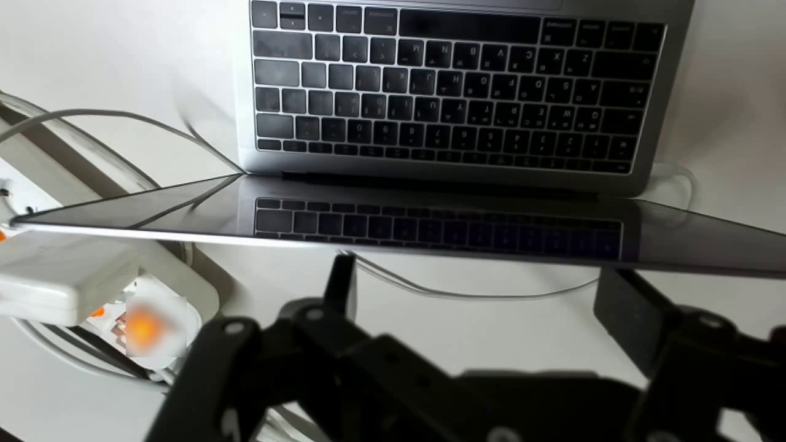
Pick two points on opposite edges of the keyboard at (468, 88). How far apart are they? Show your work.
Real size ~ 27.7 cm
Opposite edges: (254, 75), (647, 99)
Apparent size = sqrt((647 - 254)**2 + (99 - 75)**2) = 394 px
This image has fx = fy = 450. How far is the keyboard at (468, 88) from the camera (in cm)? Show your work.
Distance from the camera = focal length * real size / apparent size = 450 * 27.7 / 394 = 31.6 cm
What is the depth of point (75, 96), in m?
0.338
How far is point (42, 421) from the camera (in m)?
0.453
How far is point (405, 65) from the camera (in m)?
0.314
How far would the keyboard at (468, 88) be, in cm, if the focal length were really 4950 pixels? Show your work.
Distance from the camera = focal length * real size / apparent size = 4950 * 27.7 / 394 = 348.0 cm
